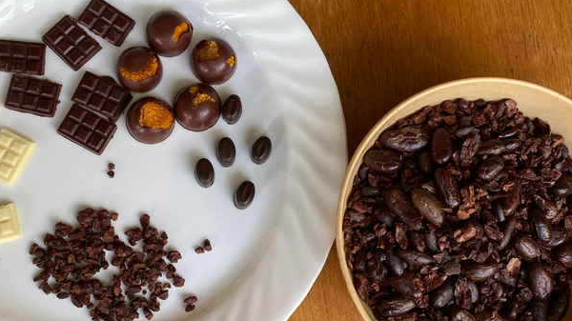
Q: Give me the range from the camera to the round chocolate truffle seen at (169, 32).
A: In this image, the depth of the round chocolate truffle seen at (169, 32) is roughly 38.3 cm.
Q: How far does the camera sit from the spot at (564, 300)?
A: In camera coordinates, the spot at (564, 300) has a depth of 34.4 cm.
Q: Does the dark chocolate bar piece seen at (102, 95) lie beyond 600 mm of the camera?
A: no
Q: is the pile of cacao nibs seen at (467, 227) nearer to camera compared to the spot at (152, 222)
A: yes
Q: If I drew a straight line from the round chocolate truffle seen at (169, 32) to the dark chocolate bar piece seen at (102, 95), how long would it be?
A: The vector from the round chocolate truffle seen at (169, 32) to the dark chocolate bar piece seen at (102, 95) has a length of 5.7 cm.
